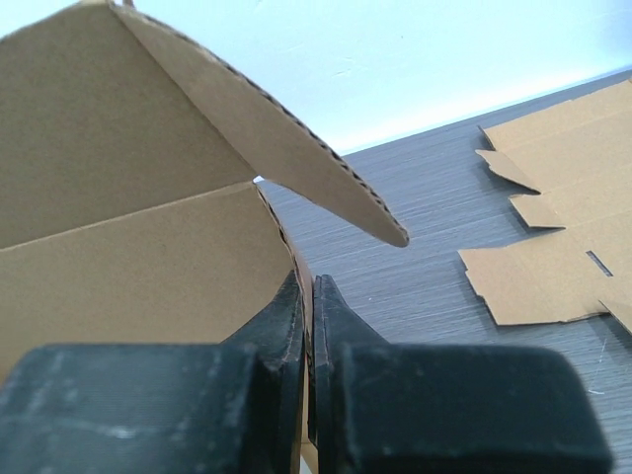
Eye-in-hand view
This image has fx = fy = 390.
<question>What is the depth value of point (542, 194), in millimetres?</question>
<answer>It's 384 mm away.</answer>
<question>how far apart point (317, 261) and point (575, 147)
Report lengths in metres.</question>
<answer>0.308 m</answer>
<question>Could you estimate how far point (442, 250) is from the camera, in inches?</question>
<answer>15.1 in, roughly.</answer>
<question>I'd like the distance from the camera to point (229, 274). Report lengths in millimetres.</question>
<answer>The depth is 155 mm.</answer>
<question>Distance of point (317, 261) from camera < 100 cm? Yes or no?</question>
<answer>yes</answer>
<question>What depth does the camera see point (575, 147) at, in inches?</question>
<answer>I'd say 16.4 in.</answer>
